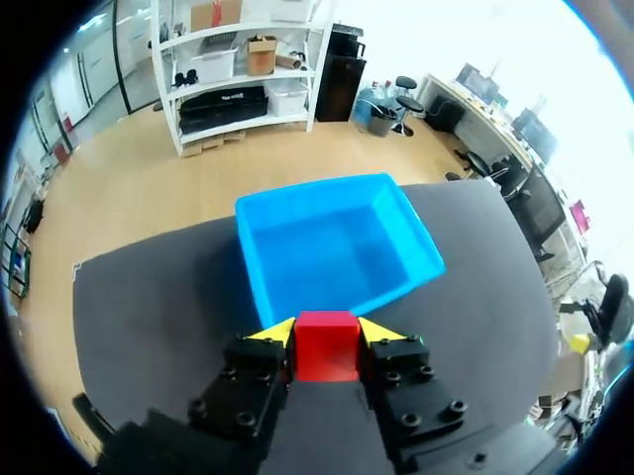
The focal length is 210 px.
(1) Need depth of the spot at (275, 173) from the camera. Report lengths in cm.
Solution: 129.7cm.
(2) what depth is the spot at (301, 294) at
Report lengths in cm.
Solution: 26.0cm.
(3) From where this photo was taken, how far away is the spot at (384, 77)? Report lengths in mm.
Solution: 1549mm.
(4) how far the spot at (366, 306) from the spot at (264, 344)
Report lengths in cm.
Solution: 13.1cm.
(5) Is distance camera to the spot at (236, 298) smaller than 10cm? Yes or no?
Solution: No.
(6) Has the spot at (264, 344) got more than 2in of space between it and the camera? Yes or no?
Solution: Yes.
